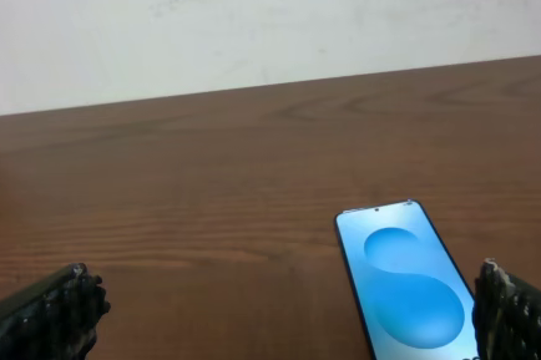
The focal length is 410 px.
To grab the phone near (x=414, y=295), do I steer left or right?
Easy: right.
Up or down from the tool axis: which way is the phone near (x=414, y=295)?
The gripper should go down.
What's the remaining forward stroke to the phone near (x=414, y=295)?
Still 0.125 m.
